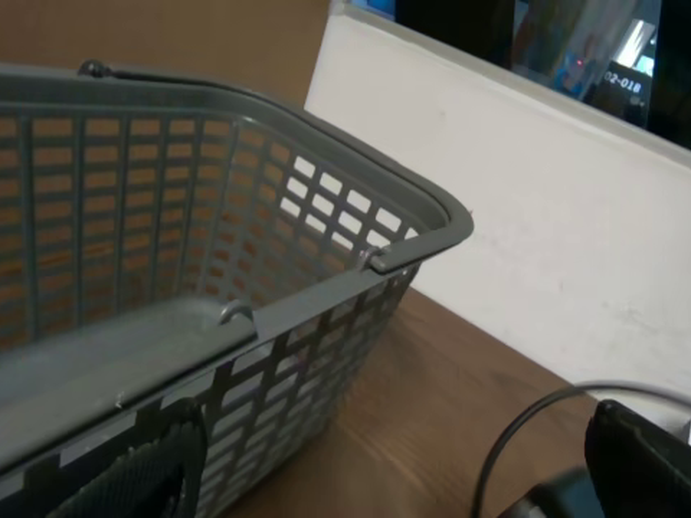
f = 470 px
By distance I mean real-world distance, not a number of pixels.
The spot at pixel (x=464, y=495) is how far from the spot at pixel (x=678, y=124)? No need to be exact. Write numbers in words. Fifty-four centimetres
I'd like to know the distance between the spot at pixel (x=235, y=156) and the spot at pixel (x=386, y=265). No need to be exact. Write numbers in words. Thirty centimetres
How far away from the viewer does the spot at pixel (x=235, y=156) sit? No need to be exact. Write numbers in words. Fifty centimetres
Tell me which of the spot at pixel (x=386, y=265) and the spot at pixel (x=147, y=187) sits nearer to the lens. The spot at pixel (x=386, y=265)
